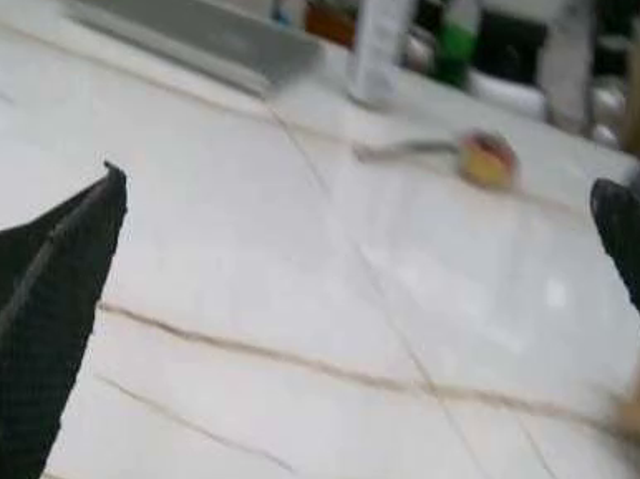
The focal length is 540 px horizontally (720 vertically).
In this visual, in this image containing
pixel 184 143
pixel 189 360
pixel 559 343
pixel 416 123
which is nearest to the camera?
pixel 189 360

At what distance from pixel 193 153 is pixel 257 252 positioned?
0.13 metres

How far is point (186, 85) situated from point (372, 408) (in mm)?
374

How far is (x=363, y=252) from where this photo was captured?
411mm

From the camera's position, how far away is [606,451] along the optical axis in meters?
0.32

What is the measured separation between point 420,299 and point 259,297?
0.374ft

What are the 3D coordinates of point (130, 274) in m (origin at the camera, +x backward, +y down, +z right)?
(-0.343, 0.016, -0.122)

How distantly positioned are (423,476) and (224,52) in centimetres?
45.9

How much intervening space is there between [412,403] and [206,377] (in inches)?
4.57

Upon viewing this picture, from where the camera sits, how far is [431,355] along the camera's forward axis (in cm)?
34.5

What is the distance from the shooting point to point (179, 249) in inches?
14.63

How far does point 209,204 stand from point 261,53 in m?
0.28

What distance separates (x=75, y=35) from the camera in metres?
0.62

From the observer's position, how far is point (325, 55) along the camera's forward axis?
2.438 feet

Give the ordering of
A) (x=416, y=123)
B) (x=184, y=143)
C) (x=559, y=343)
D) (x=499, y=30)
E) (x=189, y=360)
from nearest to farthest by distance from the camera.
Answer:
1. (x=189, y=360)
2. (x=559, y=343)
3. (x=184, y=143)
4. (x=416, y=123)
5. (x=499, y=30)

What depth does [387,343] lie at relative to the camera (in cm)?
34.5

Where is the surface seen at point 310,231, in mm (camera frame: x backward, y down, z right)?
(-419, -6, -7)

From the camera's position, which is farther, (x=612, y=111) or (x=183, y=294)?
(x=612, y=111)

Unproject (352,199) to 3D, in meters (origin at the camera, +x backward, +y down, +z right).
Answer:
(-0.466, -0.027, 0.028)

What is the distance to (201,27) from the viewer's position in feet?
2.24

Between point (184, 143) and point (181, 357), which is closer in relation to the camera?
point (181, 357)

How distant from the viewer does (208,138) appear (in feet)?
1.63

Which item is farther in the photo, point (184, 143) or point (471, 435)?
point (184, 143)
